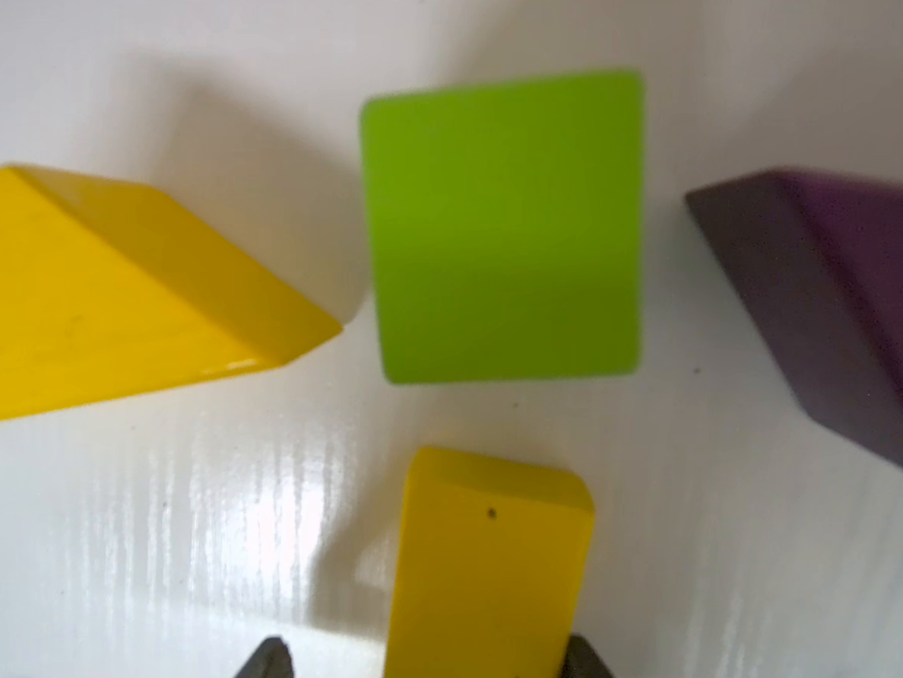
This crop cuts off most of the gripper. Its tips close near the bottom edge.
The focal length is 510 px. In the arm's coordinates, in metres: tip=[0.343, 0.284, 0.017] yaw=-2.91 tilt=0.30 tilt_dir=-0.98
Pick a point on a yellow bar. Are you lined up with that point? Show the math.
Yellow bar: pixel (489, 557)
Where the gripper would land: (419, 670)
Error right in the image ≈ 0.012 m
Error up in the image ≈ 0.027 m
Image right, in the arm's axes = (cos(yaw), sin(yaw)) = (cos(-2.91), sin(-2.91)) = (-0.973, -0.230)
Image up, in the arm's axes = (-sin(yaw), cos(yaw)) = (0.230, -0.973)
Move = error right × image right + error up × image up = 0.012 × (-0.973, -0.230) + 0.027 × (0.230, -0.973) = (-0.005, -0.029) m
Goal = tip + move = (0.343, 0.284) + (-0.005, -0.029) = (0.338, 0.255) m
Distance to move = √((-0.005)² + (-0.029)²) = 0.029 m
Lined up (within 0.02 m)? 0.029 ≥ 0.02, so no
